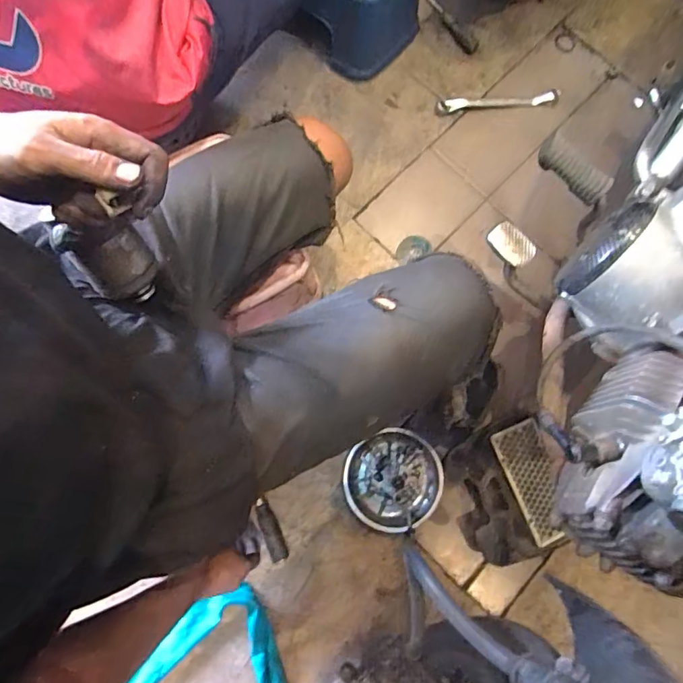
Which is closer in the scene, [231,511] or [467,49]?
[231,511]

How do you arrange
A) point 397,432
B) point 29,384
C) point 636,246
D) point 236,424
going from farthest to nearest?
point 397,432 > point 636,246 > point 236,424 > point 29,384

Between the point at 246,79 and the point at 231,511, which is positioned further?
the point at 246,79

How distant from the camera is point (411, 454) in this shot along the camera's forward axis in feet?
2.521

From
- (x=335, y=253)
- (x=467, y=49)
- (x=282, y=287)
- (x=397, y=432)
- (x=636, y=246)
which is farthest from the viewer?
(x=467, y=49)

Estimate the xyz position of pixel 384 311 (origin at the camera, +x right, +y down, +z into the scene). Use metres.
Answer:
(0.040, -0.028, 0.454)

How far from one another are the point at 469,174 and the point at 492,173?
0.045 m

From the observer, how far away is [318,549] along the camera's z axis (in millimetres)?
747

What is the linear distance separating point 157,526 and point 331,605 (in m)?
0.465

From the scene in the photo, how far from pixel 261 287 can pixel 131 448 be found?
0.382 meters

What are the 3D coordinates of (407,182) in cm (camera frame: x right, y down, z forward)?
(12.2, -29.4, 88.4)

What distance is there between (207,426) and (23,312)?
0.564ft

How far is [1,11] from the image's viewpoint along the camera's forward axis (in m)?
0.484

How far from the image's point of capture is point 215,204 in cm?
52.2

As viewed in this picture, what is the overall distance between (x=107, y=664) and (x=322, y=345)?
31.1cm

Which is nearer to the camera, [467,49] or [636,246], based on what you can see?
[636,246]

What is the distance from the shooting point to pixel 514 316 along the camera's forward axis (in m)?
0.829

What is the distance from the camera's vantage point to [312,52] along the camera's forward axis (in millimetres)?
928

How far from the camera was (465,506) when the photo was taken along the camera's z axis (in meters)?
0.790

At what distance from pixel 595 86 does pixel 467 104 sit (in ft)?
0.837

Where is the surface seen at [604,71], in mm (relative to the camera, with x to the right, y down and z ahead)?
(511, -525, 932)

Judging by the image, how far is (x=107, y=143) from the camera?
1.046 ft

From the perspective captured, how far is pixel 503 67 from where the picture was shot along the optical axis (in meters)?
0.936
